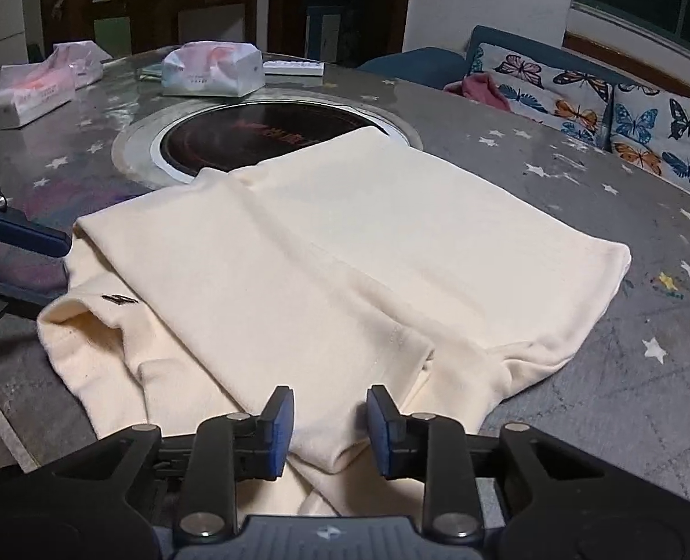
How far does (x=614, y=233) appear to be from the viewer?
0.345 m

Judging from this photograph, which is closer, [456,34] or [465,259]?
[465,259]

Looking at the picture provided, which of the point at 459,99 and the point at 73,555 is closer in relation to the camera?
the point at 73,555

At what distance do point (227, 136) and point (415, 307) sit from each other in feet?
1.010

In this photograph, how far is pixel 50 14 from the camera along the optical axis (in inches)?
115.05

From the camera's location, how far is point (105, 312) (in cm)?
17.4

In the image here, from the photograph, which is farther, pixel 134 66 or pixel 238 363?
pixel 134 66

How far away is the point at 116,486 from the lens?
59mm

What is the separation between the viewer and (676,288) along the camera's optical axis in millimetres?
289

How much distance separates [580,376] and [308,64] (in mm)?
605

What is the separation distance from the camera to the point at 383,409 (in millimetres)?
112

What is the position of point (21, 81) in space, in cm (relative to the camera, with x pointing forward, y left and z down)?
(42.5, 44.6, -28.3)

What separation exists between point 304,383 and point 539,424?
11.4 cm

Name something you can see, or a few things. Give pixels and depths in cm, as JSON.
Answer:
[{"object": "round black cooktop", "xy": [247, 134], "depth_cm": 42.6}, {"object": "grey star-patterned table", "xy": [618, 386], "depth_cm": 20.5}, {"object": "cream garment", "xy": [329, 264], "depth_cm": 23.3}]

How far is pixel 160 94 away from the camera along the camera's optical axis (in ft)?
1.722

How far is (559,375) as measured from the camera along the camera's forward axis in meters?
0.208

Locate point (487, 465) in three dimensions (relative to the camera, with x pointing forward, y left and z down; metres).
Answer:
(0.086, -0.032, 0.041)

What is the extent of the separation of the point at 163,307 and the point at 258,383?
0.211 ft
